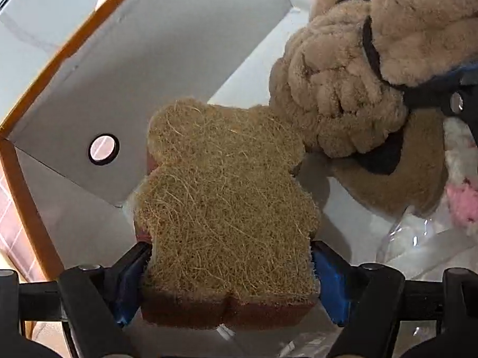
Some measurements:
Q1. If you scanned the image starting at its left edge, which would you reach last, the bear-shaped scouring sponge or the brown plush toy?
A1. The brown plush toy

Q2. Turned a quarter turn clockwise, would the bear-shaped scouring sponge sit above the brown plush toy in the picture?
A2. Yes

